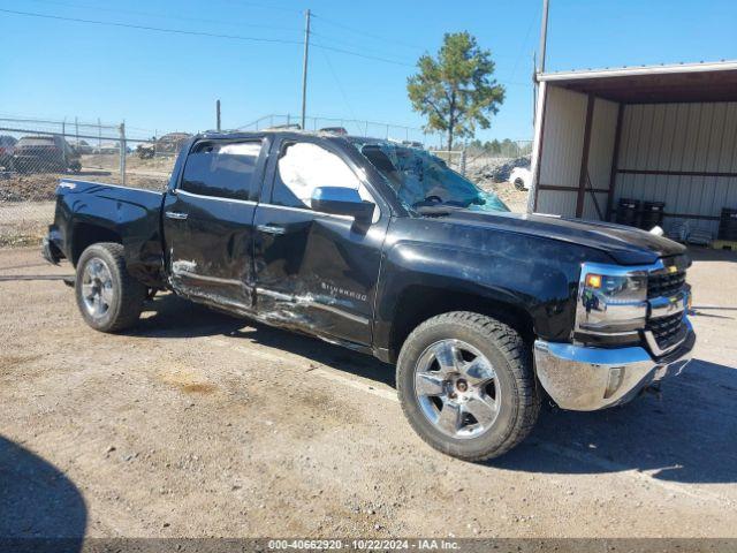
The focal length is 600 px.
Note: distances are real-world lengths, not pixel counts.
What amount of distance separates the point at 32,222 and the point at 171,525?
1211 cm

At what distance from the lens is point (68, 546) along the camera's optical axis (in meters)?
2.69

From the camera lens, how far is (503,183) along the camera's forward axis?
102ft

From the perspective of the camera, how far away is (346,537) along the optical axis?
2859 millimetres

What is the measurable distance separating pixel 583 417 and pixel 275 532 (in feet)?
8.25

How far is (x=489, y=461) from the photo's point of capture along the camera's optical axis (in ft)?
11.9

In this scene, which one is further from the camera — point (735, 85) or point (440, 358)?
point (735, 85)

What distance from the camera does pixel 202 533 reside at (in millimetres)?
2828

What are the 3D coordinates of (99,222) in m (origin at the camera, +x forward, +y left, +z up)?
(5.69, 2.53, 0.50)

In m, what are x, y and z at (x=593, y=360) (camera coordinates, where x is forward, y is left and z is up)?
(3.18, -1.18, -0.44)

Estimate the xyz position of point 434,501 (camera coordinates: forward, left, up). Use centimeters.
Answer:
(318, -35, -119)

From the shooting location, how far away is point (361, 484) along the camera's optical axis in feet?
10.9

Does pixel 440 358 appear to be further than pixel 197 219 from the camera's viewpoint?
No

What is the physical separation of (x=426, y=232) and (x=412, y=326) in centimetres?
68

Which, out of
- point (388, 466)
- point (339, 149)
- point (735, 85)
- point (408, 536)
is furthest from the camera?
point (735, 85)

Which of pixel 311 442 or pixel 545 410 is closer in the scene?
pixel 311 442

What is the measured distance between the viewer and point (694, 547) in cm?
288

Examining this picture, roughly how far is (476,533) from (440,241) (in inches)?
64.4

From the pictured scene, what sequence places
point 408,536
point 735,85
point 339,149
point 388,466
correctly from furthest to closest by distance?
point 735,85
point 339,149
point 388,466
point 408,536

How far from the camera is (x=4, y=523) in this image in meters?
2.82

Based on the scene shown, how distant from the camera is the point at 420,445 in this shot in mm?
3795

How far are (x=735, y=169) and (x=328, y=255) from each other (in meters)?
16.4

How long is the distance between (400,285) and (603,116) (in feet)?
51.3
